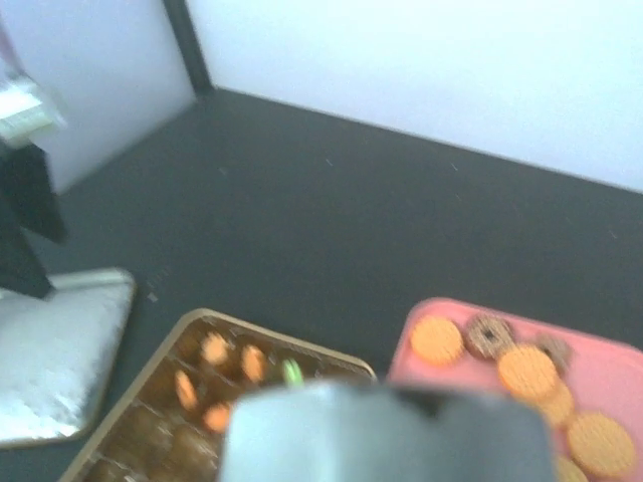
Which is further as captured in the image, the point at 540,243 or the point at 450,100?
the point at 450,100

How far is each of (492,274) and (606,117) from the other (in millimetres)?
243

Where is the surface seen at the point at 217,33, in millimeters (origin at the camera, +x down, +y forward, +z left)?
(-361, 764, 180)

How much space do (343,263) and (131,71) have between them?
0.535 meters

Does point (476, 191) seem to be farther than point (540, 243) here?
Yes

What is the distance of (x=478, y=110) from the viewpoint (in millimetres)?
581

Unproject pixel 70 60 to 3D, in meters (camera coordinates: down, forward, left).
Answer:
(-0.270, 0.667, 0.374)

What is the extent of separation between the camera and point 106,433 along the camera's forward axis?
0.329m

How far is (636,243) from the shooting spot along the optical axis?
0.454 m

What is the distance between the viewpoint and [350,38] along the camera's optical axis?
62.1 cm

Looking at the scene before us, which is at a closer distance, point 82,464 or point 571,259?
point 82,464

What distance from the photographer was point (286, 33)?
678 mm

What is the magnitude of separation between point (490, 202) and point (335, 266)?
211mm

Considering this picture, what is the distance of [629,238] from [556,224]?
76 millimetres

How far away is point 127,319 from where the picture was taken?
470 mm

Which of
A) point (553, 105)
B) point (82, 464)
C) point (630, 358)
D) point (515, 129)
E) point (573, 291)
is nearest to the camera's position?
point (82, 464)

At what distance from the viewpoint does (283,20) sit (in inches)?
26.24

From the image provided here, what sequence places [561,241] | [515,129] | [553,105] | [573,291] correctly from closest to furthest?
[573,291] < [561,241] < [553,105] < [515,129]

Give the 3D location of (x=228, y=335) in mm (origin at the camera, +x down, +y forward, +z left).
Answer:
(85, 392, 82)

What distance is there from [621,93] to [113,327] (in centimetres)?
60.9

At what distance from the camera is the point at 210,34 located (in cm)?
77.5

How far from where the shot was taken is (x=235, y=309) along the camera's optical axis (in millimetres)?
462

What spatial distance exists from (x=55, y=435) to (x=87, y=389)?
0.044 meters
